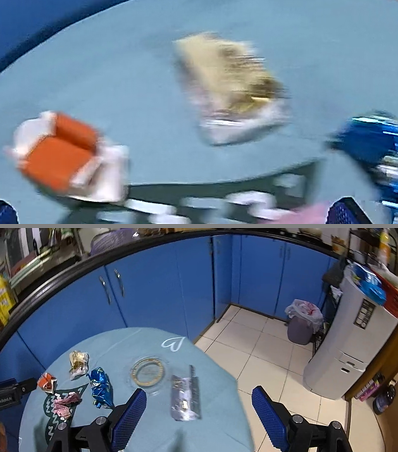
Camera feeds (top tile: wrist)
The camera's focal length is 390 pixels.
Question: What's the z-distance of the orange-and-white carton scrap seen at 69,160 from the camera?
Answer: ~8.0 inches

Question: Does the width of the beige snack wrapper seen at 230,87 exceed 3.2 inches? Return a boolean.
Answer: false

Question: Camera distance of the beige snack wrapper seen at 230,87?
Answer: ~9.1 inches

